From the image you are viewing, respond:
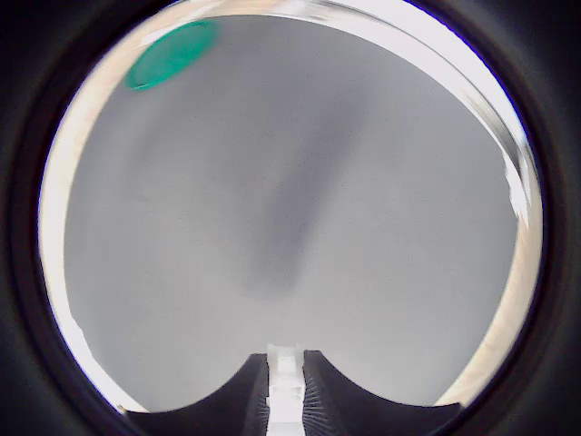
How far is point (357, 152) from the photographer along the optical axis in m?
0.116

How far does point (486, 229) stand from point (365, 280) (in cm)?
10.0

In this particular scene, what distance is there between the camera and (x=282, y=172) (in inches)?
4.56

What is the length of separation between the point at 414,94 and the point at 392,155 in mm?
52

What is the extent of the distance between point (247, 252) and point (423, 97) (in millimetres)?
140

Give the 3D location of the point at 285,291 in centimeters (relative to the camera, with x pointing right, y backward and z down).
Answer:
(-0.3, -11.6, 3.0)

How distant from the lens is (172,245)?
115 millimetres

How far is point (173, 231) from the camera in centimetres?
11.5

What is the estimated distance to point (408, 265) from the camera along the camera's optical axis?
116 mm

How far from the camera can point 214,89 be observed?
11.6cm

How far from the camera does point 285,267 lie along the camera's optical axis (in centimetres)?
11.6

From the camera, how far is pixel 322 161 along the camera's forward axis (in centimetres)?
11.6

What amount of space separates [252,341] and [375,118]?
0.428ft

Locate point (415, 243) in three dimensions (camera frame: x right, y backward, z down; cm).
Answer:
(6.2, -11.6, 0.9)

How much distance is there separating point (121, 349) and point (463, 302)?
247 millimetres

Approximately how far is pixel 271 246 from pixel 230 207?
0.026 m

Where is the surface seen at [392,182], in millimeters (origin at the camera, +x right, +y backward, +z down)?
(49, -116, -21)

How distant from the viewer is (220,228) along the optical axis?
11.5cm
